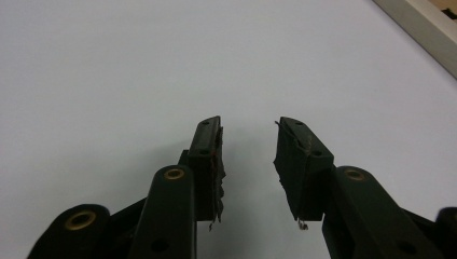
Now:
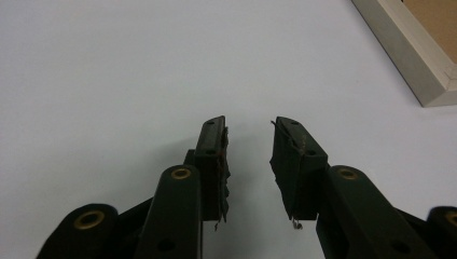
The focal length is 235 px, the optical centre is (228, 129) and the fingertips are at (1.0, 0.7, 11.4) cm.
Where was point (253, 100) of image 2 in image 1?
[259, 104]
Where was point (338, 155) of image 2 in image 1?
[351, 161]
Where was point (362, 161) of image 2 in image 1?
[379, 167]
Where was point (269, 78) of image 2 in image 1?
[276, 83]
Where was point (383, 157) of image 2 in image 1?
[399, 163]
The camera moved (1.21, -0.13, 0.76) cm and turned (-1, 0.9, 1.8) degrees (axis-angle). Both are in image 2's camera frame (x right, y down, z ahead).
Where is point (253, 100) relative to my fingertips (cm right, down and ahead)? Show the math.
Match in image 1: (259, 104)
Lens distortion: small
Corrected for the turn = (259, 104) rotated by (1, -0.9, -1.8) degrees = (254, 99)
Disparity in x = 254 − 253 = 1 px, too small to triangulate
Depth by eye ≈ 18.1 cm
Right of the camera = (x − centre x) × depth / focal length = (253 − 228) × 18.1 / 235 = 1.9 cm
Down from the camera = (y − centre y) × depth / focal length = (100 − 129) × 18.1 / 235 = -2.2 cm
From the fingertips = (right, down, depth) − fingertips = (1.9, -2.2, 18.1) − (1.0, 0.7, 11.4) = (0.9, -2.9, 6.7) cm
Between the fingers? no
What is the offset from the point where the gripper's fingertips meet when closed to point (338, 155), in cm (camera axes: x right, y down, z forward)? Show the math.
Match in image 1: (351, 161)
Lens distortion: small
Corrected for the turn = (351, 161) rotated by (1, -0.9, -1.8) degrees = (347, 153)
Disparity in x = 347 − 338 = 9 px, too small to triangulate
Depth by eye ≈ 16.3 cm
Right of the camera = (x − centre x) × depth / focal length = (338 − 228) × 16.3 / 235 = 7.6 cm
Down from the camera = (y − centre y) × depth / focal length = (155 − 129) × 16.3 / 235 = 1.8 cm
From the fingertips = (right, down, depth) − fingertips = (7.6, 1.8, 16.3) − (1.0, 0.7, 11.4) = (6.6, 1.1, 4.9) cm
Between the fingers? no
